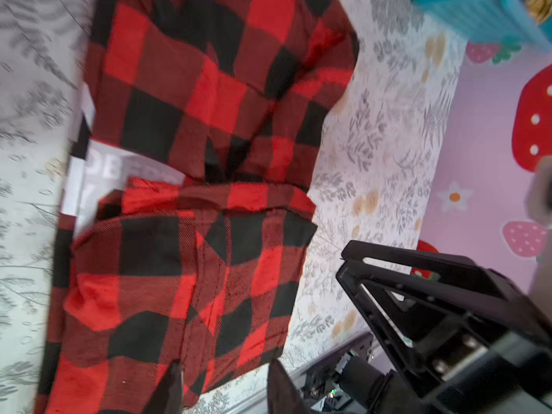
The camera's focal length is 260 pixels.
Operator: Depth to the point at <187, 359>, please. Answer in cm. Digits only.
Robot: 19.5
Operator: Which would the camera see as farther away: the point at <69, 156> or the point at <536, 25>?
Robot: point at <536, 25>
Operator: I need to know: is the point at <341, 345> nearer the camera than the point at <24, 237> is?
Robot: no
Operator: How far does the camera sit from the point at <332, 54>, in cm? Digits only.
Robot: 26.2
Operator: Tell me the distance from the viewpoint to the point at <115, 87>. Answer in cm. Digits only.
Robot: 15.1
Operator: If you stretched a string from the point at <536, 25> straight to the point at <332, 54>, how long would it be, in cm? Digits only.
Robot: 33.0
